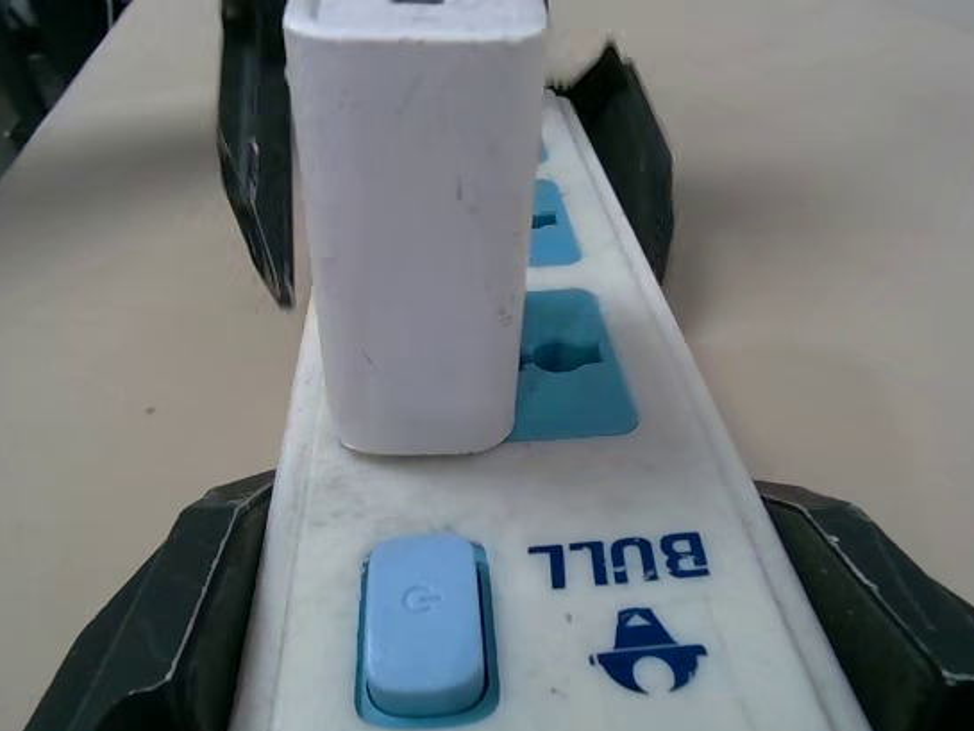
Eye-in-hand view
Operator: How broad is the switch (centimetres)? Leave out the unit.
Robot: 1.1
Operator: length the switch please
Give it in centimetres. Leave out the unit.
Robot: 1.8
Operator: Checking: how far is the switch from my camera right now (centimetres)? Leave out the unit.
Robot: 6.7
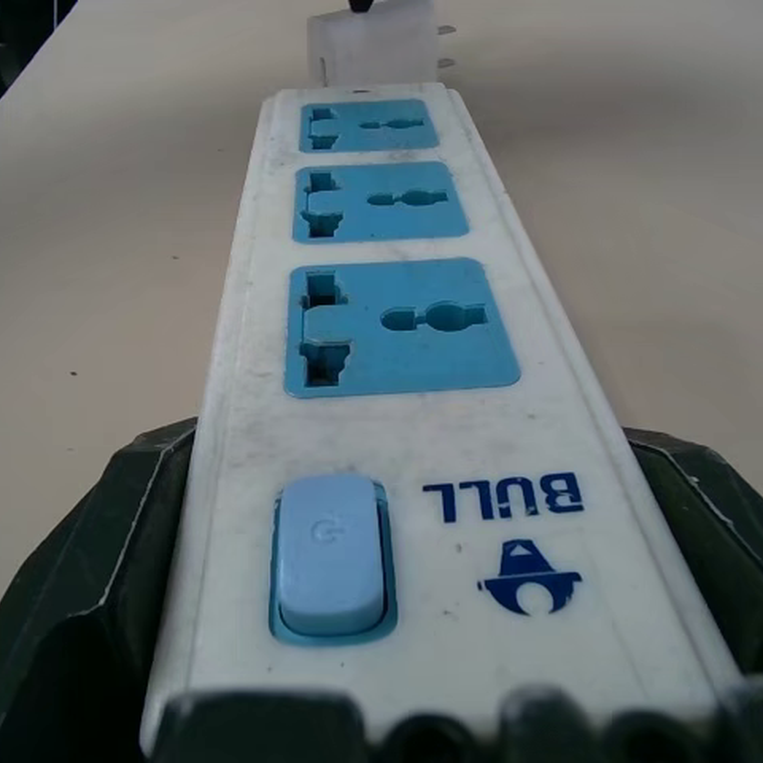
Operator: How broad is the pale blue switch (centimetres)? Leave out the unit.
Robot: 1.1
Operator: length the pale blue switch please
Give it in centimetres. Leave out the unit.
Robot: 1.7
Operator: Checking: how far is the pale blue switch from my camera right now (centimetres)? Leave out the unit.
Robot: 6.4
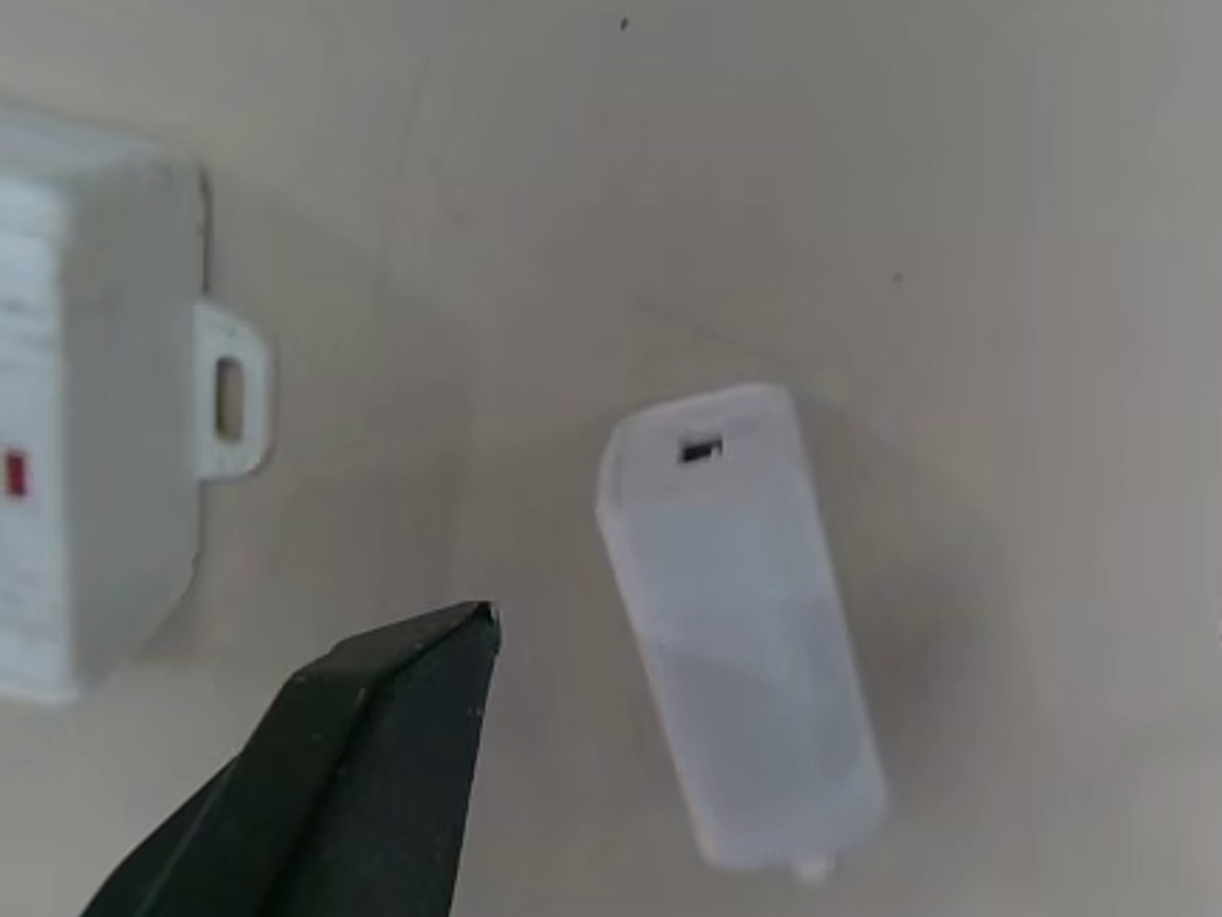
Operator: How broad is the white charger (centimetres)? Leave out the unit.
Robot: 2.2
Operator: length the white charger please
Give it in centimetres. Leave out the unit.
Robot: 5.6
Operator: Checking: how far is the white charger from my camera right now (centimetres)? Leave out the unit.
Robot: 11.7
